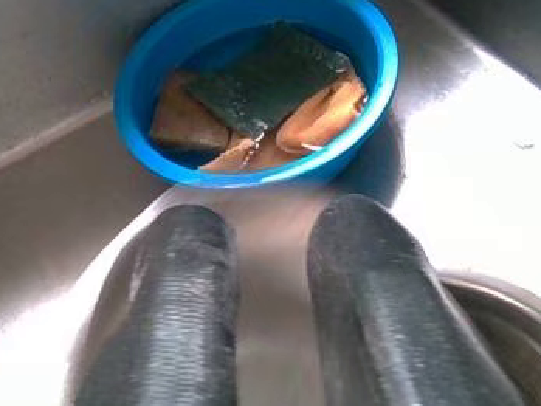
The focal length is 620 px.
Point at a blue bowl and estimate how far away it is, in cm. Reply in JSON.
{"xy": [205, 31], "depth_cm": 38.0}
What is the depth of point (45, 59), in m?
0.376
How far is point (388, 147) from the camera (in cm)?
33.6
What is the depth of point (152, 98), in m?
0.362
